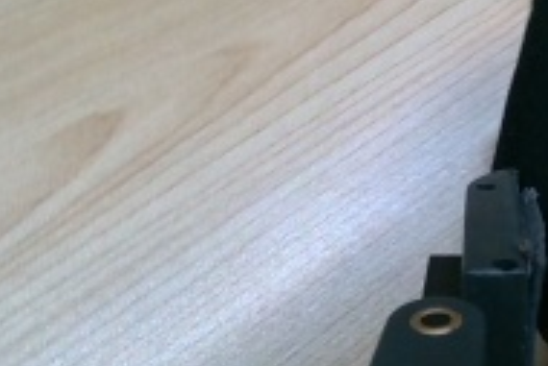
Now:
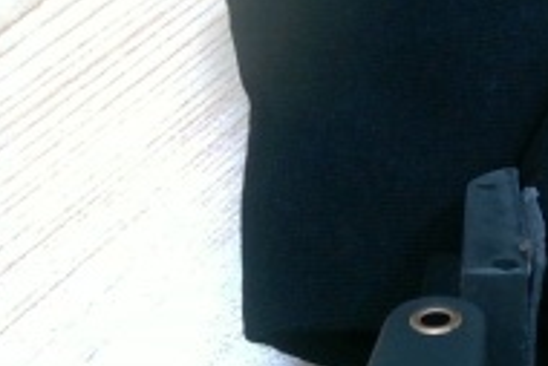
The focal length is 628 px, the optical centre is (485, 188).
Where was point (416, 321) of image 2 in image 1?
on the gripper
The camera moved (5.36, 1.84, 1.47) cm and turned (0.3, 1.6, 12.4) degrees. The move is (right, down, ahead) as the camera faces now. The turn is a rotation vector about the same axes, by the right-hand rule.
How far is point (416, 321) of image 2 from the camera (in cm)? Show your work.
Match in image 1: it moves with the camera, so can't triangulate
Estimated depth: about 7.2 cm
